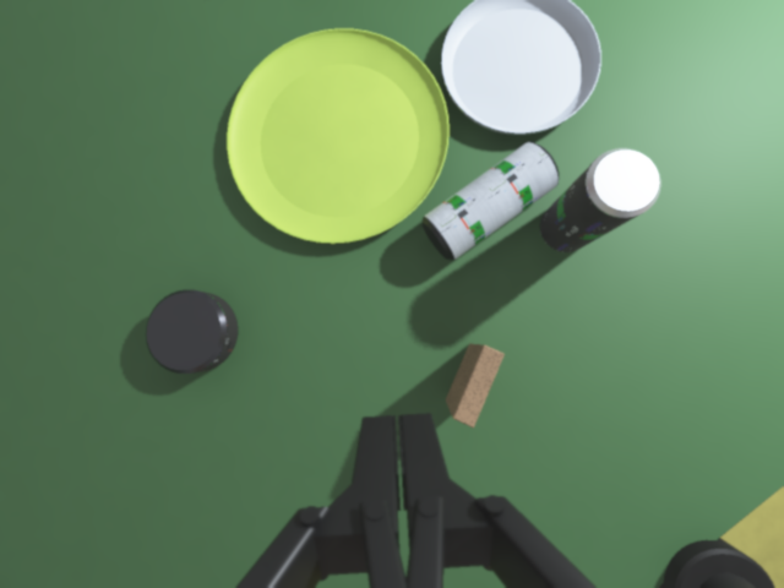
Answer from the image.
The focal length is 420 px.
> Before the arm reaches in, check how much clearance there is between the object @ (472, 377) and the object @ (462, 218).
8 centimetres
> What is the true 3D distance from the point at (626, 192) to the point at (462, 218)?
14 centimetres
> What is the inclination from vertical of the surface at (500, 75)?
90°
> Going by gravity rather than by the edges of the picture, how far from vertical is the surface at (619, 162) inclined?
90°
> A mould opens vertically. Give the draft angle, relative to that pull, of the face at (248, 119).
70°
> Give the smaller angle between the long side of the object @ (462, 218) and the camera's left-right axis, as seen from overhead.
35°
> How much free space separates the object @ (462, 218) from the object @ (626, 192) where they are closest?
1 centimetre
